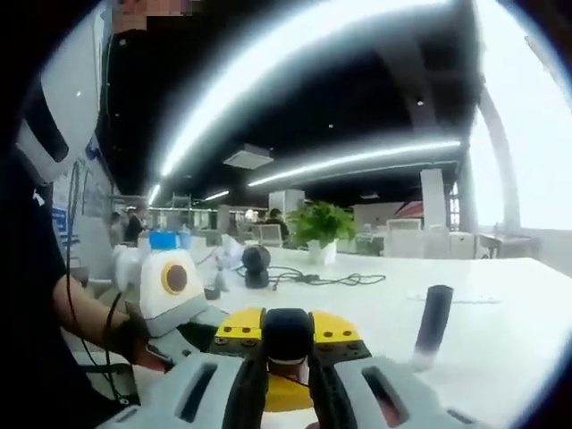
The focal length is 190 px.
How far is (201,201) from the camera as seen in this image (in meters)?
4.940

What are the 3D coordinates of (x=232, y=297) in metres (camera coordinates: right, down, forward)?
(-0.174, 0.212, 0.480)

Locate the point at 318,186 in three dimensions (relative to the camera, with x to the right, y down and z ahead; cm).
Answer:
(72.4, -107.5, 574.3)

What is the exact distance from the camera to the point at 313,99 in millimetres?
2271

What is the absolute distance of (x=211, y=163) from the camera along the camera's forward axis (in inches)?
161.12

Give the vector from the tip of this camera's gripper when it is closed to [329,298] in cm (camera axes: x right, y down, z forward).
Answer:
(8.2, 15.6, 35.2)

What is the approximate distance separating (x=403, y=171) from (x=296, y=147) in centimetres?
310.4

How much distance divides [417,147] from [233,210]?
4.866m

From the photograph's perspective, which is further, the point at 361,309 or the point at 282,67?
the point at 282,67

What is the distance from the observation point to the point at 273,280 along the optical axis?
0.652m

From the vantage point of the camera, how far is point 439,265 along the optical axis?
70.6cm

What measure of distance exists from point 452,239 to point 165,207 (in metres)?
6.625

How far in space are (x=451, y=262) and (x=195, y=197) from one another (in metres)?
5.666

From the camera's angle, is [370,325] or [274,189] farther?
[274,189]

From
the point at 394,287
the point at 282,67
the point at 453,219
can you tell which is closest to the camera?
the point at 394,287

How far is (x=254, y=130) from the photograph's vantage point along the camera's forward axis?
300.9cm

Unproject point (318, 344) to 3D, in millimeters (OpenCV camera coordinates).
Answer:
(10, 53, 69)

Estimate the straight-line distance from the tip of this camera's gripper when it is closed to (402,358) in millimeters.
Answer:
217

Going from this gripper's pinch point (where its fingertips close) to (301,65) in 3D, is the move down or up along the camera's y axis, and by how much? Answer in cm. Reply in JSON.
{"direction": "up", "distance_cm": 182.7}

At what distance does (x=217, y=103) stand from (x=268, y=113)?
822 mm

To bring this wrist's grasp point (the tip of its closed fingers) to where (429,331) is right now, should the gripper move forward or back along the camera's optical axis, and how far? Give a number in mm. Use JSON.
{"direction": "forward", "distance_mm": 32}

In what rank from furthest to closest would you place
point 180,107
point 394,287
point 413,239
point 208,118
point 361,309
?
1. point 208,118
2. point 180,107
3. point 413,239
4. point 394,287
5. point 361,309

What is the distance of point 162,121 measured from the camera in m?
2.180

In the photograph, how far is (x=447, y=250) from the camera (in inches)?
38.20

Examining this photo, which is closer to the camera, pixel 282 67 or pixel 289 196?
pixel 282 67

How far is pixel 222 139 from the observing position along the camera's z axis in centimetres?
320.1

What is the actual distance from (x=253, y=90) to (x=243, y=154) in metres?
1.732
